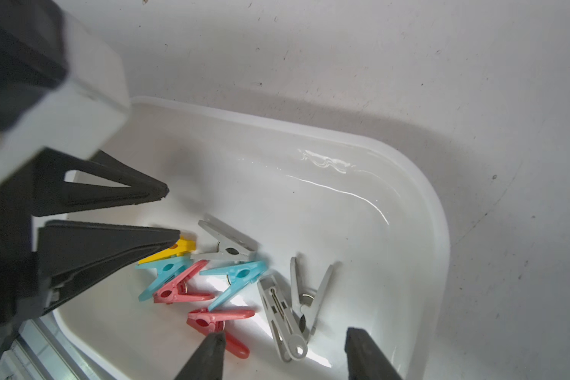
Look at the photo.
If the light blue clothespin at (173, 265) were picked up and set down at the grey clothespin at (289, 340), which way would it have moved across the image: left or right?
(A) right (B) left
A
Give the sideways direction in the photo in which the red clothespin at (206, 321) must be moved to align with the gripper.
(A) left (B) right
B
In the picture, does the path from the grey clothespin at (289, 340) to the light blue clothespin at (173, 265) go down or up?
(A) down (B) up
B
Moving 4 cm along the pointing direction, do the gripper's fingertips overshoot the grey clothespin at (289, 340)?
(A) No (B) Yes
A
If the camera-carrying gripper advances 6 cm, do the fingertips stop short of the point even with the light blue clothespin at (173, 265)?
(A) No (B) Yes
B
